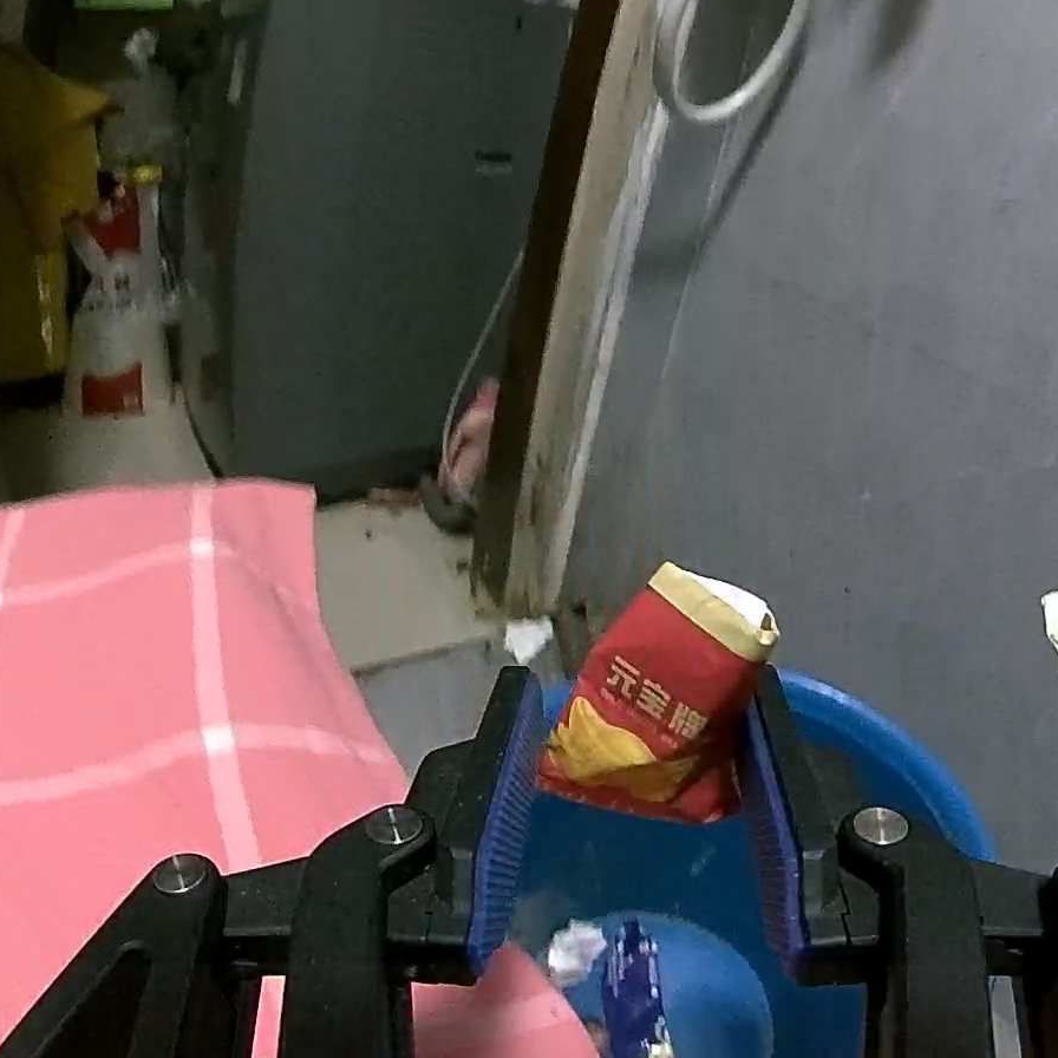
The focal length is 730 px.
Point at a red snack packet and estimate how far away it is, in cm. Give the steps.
Pixel: (663, 712)
Edges: (579, 671), (738, 711)
Size in pixels = sqrt((738 - 579)^2 + (711 - 671)^2) = 164 px
Actual size ≈ 2.6 cm
Distance from the camera = focal length * actual size / size in pixels = 730 * 2.6 / 164 = 11.6 cm
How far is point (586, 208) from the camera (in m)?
0.785
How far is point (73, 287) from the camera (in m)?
1.127
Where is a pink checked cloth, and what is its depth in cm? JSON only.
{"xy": [37, 653], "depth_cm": 20.2}
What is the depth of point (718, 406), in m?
0.860
